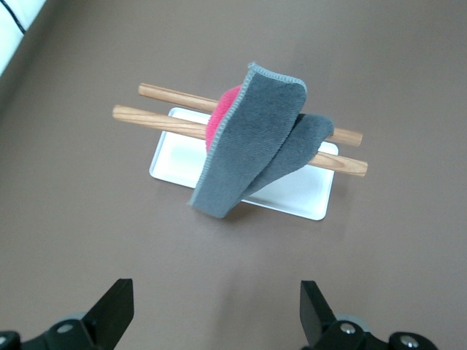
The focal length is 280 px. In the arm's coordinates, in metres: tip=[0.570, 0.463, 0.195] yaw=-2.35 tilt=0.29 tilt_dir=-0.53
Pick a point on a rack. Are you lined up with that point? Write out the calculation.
Rack: at (337, 162)
Where the gripper would land: (240, 257)
Offset right in the image ≈ 0.095 m
Offset up in the image ≈ 0.089 m
Image right, in the arm's axes = (cos(yaw), sin(yaw)) = (cos(-2.35), sin(-2.35)) = (-0.703, -0.711)
Image up, in the arm's axes = (-sin(yaw), cos(yaw)) = (0.711, -0.703)
Move = offset right × image right + offset up × image up = 0.095 × (-0.703, -0.711) + 0.089 × (0.711, -0.703) = (-0.004, -0.130) m
New position = tip + move = (0.570, 0.463) + (-0.004, -0.130) = (0.566, 0.333) m
Length of the move = √((-0.004)² + (-0.130)²) = 0.130 m
Lined up (within 0.02 m)? 0.130 ≥ 0.02, so no
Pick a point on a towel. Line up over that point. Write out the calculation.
Towel: at (251, 145)
Where the gripper would land: (240, 257)
Offset right in the image ≈ 0.020 m
Offset up in the image ≈ 0.103 m
Image right, in the arm's axes = (cos(yaw), sin(yaw)) = (cos(-2.35), sin(-2.35)) = (-0.703, -0.711)
Image up, in the arm's axes = (-sin(yaw), cos(yaw)) = (0.711, -0.703)
Move = offset right × image right + offset up × image up = 0.020 × (-0.703, -0.711) + 0.103 × (0.711, -0.703) = (0.059, -0.087) m
New position = tip + move = (0.570, 0.463) + (0.059, -0.087) = (0.629, 0.376) m
Length of the move = √(0.059² + (-0.087)²) = 0.105 m
Lined up before the move (within 0.02 m)? 0.105 ≥ 0.02, so no
